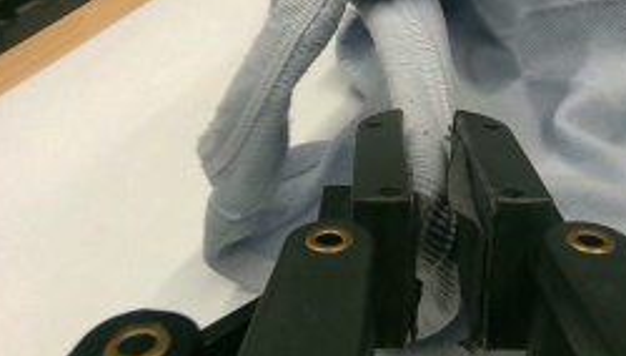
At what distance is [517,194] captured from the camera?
8.2cm

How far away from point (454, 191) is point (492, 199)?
0.018 metres

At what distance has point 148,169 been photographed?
0.304 m

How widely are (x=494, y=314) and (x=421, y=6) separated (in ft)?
0.265

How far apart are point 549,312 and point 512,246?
0.47 inches

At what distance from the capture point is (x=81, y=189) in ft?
0.997

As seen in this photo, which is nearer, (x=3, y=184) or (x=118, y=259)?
(x=118, y=259)

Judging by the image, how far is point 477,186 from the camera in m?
0.090

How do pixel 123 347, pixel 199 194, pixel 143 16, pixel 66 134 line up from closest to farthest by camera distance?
pixel 123 347, pixel 199 194, pixel 66 134, pixel 143 16

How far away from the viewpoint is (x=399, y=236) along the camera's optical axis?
84 mm

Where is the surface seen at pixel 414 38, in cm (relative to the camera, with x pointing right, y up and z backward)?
(2.4, 3.3, -12.7)

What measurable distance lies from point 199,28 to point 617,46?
31.4 cm

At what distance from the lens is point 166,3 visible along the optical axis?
445mm

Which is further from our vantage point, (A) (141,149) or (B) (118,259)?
(A) (141,149)

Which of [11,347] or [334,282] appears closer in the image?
[334,282]

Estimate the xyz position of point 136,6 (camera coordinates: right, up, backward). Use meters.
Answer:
(-0.144, 0.143, -0.477)

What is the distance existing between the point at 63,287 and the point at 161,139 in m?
0.098

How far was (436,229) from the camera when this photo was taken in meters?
0.103

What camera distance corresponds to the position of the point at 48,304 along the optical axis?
0.252 meters

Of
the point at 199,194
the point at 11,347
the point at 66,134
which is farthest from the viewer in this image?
the point at 66,134

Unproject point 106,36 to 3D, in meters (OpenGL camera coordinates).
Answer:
(-0.149, 0.104, -0.423)

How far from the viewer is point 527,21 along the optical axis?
15.1cm
